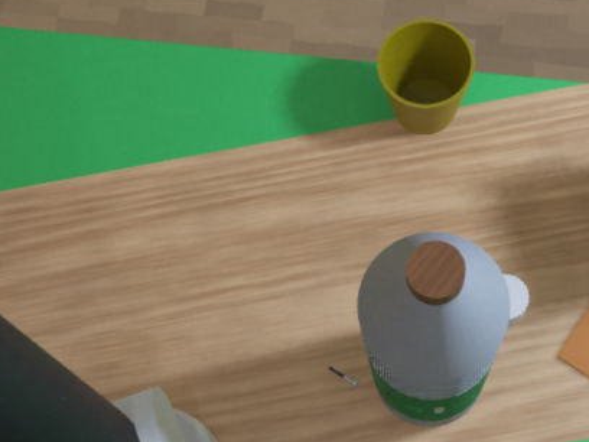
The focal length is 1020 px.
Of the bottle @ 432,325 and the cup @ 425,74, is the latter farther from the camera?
yes
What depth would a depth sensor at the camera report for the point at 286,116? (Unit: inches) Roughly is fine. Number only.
35
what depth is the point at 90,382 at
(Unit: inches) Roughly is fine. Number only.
33
